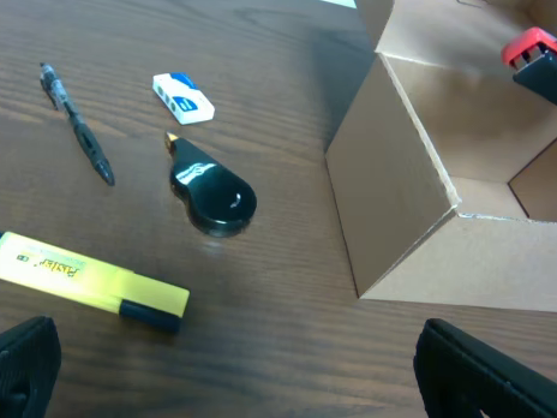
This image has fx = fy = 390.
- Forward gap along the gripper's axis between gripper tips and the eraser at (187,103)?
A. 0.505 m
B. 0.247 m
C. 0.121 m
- B
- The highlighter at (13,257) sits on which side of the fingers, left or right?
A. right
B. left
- B
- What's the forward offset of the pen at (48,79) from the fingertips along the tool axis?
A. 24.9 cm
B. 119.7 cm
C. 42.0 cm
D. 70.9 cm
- A
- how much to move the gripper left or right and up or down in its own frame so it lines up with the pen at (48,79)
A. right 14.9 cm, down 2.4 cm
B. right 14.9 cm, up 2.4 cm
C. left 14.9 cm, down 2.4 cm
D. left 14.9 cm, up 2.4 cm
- D
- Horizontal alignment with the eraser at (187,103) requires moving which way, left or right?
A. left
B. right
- A
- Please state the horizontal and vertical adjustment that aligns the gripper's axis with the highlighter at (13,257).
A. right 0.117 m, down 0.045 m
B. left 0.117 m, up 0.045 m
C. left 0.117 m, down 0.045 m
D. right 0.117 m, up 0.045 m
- C
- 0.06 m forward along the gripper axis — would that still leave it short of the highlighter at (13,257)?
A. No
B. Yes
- B
